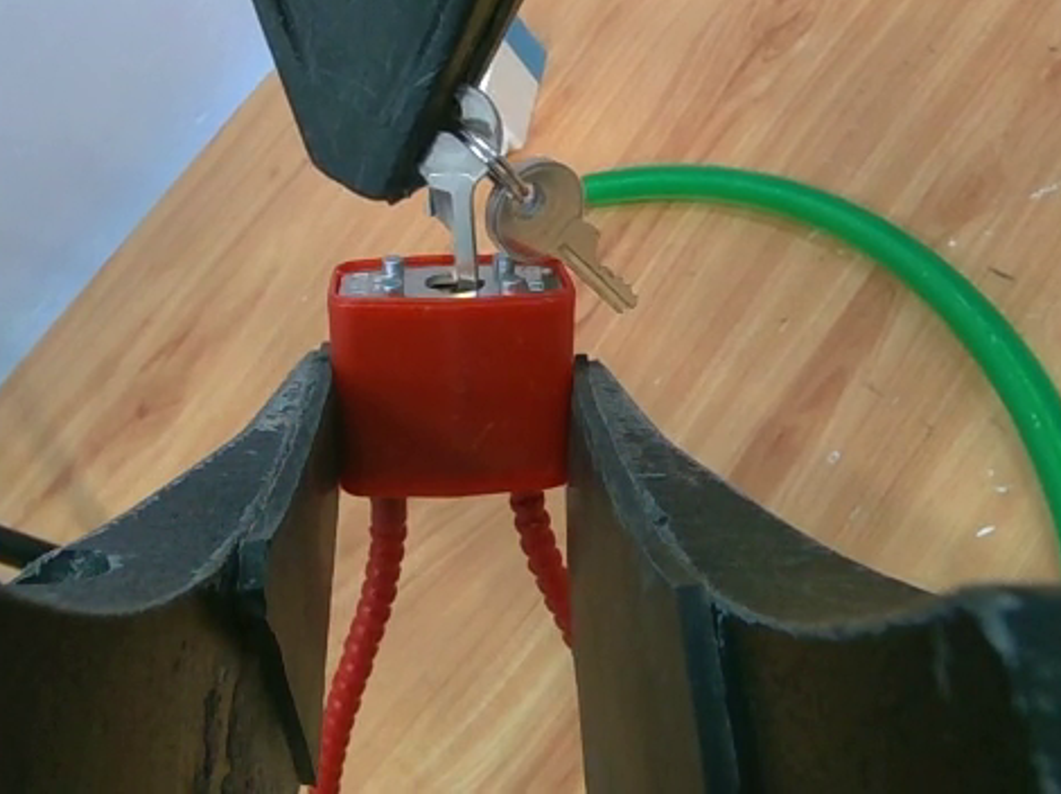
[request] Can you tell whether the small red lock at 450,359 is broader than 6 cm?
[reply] No.
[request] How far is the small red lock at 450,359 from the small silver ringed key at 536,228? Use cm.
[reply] 2.2 cm.
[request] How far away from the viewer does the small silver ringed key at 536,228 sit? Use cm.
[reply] 13.6 cm.
